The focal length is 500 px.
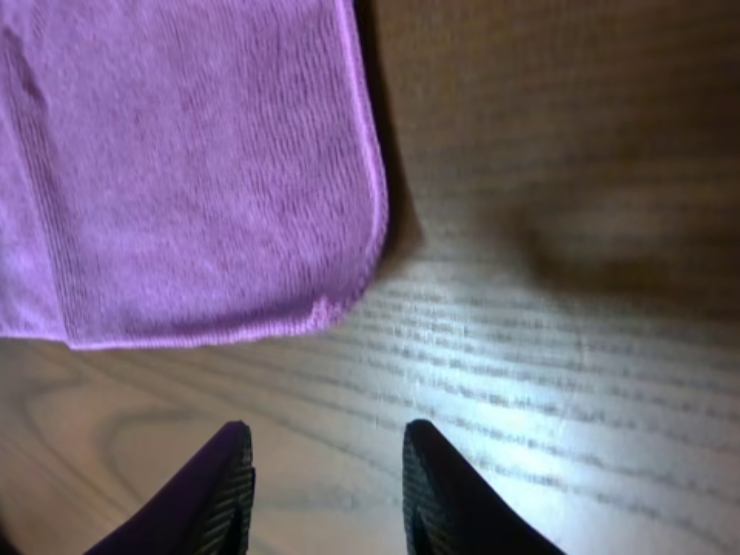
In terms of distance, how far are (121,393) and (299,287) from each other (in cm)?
13.3

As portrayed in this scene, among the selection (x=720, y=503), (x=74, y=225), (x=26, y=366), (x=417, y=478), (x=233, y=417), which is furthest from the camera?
(x=26, y=366)

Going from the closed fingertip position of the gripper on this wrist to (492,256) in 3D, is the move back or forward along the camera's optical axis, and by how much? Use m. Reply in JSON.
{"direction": "forward", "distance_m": 0.027}

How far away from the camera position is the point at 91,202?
0.20 m

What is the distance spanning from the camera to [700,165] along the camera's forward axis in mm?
98

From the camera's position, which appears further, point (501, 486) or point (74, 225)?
point (74, 225)

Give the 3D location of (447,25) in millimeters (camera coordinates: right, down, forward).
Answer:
(17, -56, 113)

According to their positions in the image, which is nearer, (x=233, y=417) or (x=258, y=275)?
(x=258, y=275)

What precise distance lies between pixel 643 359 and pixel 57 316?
25.0cm

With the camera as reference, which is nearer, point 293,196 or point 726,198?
point 726,198

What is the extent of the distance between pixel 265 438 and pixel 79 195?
0.13 meters

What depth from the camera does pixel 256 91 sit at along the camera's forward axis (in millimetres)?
143

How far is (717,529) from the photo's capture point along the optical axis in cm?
11.2

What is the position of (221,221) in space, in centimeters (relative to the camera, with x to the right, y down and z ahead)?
(-5.0, -1.9, 16.3)

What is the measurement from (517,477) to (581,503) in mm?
15

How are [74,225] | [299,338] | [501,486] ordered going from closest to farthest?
[501,486], [299,338], [74,225]

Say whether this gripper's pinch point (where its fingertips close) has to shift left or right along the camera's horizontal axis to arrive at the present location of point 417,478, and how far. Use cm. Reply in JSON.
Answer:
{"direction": "right", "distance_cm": 1.7}

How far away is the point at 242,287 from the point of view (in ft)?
0.54

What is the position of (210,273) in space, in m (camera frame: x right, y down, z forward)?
(-0.056, -0.001, 0.172)

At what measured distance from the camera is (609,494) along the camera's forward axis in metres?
0.12

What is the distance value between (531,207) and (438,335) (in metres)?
0.04

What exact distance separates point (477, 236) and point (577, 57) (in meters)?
0.04

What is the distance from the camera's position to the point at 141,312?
0.654 ft

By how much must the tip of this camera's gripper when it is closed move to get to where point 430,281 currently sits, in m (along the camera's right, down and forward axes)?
(0.025, -0.033, 0.037)

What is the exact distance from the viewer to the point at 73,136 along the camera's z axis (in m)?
0.20

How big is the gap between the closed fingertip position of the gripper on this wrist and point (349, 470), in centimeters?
7.3

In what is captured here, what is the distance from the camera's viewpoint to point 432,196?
4.93 inches
